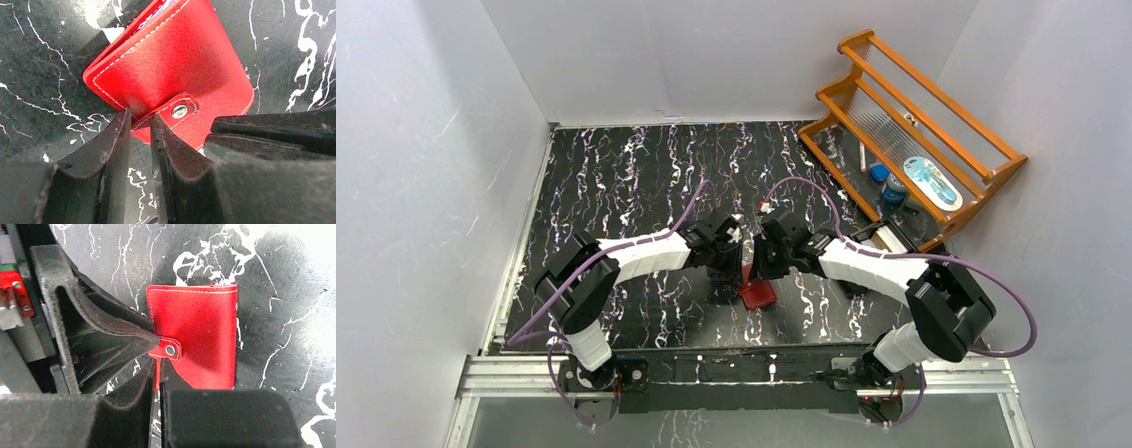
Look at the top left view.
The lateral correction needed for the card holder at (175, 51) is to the right.
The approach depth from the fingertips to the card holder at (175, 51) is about 15 millimetres.
